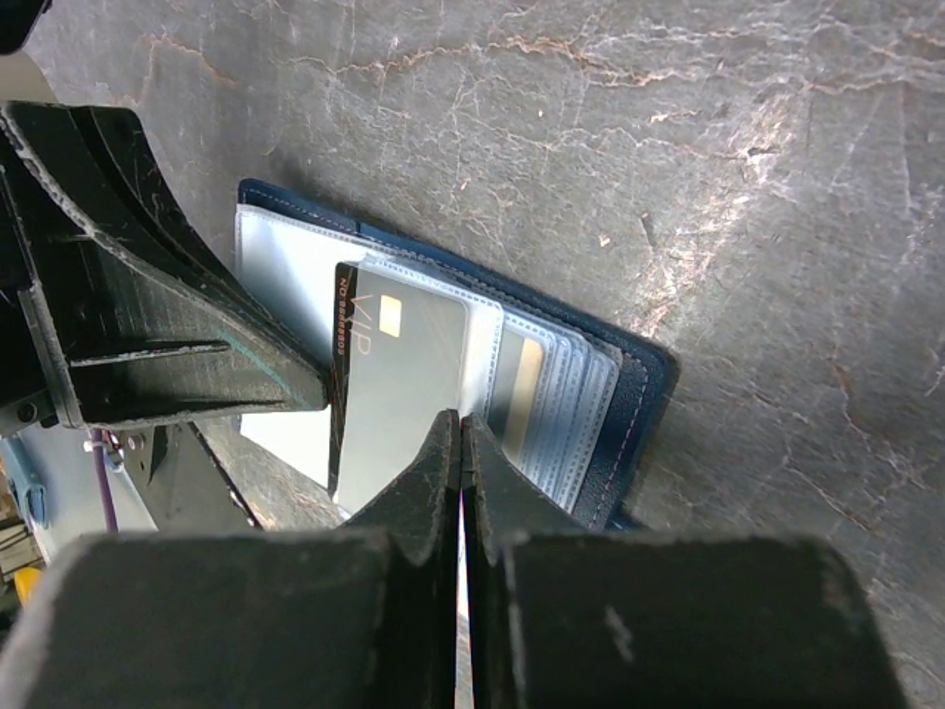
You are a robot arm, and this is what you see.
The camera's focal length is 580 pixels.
Quick check: is the dark card at pixel <399, 331> to the right of the end effector?
Answer: No.
If the robot picked up the dark card at pixel <399, 331>, would it need to carry it left or right to reach the card holder at pixel <647, 375>?
Answer: Right.
